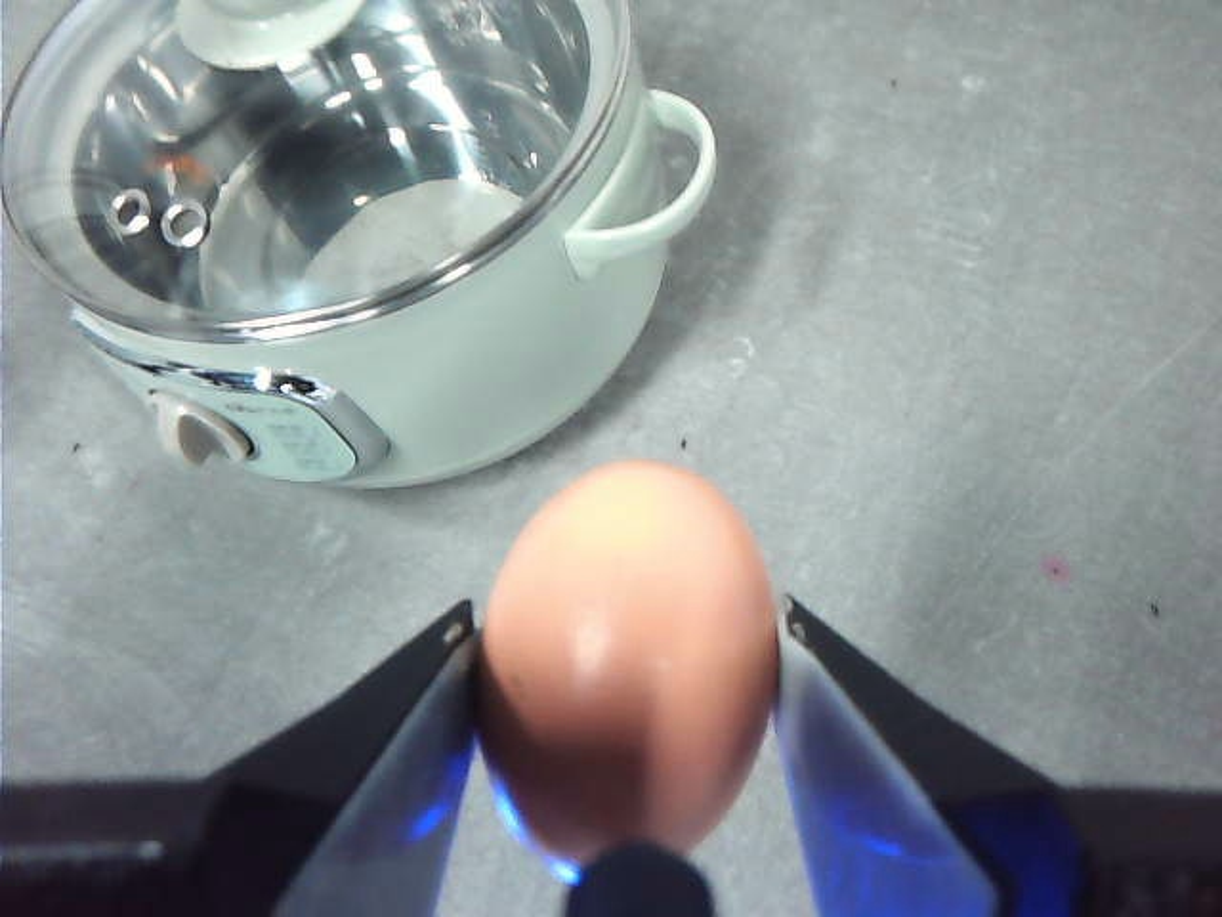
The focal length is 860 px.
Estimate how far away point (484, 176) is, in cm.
43.9
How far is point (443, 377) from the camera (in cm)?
30.6
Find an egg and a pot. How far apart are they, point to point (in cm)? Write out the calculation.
Egg: at (631, 640), depth ≈ 10.4 cm
Pot: at (358, 234), depth ≈ 43.8 cm
Difference across the image ≈ 19.2 cm
Depth difference = 43.8 - 10.4 = 33.4 cm
Total distance = √(difference across the image² + depth difference²) = √(19.2² + 33.4²) = 38.5 cm
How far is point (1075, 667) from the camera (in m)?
0.325
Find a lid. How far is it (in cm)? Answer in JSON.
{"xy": [231, 170], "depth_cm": 41.7}
